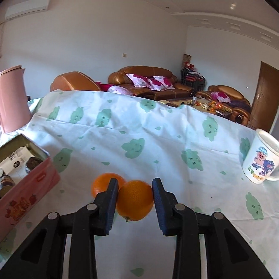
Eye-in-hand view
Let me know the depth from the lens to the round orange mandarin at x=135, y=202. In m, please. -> 0.099
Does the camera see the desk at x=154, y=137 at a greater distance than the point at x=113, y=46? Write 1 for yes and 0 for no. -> 0
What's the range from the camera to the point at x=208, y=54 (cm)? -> 316.2
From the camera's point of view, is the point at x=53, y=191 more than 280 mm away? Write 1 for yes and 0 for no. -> 0
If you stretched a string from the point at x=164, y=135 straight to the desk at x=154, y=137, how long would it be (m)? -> 0.034
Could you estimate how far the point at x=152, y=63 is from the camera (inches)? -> 121.3
